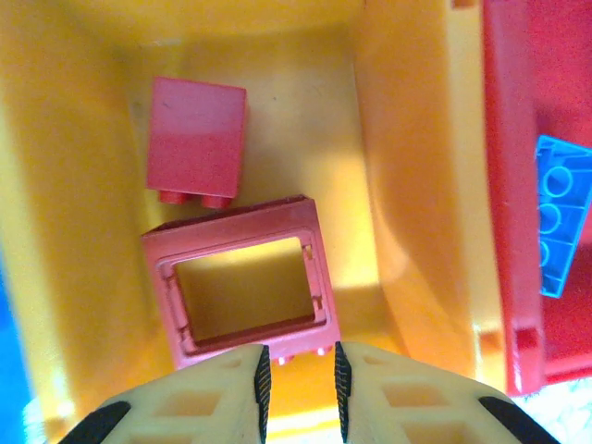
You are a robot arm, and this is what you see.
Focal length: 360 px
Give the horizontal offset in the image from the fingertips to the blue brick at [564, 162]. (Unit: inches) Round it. Right: 4 inches.
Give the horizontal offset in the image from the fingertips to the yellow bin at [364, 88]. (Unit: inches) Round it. Right: 1 inch.
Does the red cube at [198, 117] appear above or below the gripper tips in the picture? The red cube at [198, 117] appears above the gripper tips in the picture.
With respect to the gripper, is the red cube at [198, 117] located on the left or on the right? Left.
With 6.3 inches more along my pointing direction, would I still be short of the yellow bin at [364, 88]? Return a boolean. False
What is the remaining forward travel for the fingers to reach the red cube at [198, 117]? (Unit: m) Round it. 0.06 meters.
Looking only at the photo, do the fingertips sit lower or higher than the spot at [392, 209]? The fingertips are lower in the photo.
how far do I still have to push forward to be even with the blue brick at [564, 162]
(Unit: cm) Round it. 8 centimeters.
